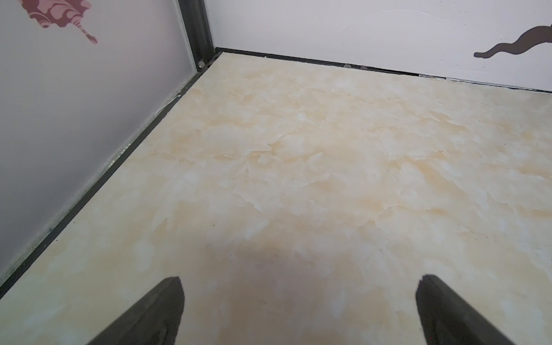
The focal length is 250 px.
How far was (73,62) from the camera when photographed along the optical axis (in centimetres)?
26.9

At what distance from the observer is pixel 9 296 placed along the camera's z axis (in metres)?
0.20

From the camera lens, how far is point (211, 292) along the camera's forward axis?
190 mm

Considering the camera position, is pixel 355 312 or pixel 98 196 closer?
pixel 355 312

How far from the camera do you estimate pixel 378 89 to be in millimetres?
343

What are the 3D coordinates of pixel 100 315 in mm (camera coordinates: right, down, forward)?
(-116, 88, 186)

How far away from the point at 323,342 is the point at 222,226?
0.364 ft

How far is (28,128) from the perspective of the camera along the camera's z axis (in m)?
0.25

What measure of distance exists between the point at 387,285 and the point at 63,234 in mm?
259

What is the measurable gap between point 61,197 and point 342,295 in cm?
29.0

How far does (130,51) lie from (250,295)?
31.8cm

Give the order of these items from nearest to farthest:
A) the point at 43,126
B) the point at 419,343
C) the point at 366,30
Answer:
the point at 419,343 → the point at 43,126 → the point at 366,30

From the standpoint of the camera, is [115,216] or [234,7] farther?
[234,7]

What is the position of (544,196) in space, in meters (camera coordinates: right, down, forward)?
(0.263, 0.022, 0.221)

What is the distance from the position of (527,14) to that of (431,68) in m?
0.13

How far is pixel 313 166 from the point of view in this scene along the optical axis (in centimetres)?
25.7

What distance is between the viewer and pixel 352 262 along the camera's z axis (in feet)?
0.64

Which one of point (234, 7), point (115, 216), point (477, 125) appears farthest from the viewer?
point (234, 7)

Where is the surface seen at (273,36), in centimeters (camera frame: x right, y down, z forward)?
(-0.3, -22.3, 41.9)

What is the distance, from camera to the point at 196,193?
0.796 feet

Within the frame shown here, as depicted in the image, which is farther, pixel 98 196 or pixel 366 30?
pixel 366 30

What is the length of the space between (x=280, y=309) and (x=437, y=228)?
0.15m

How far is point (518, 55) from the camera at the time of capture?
1.105 feet
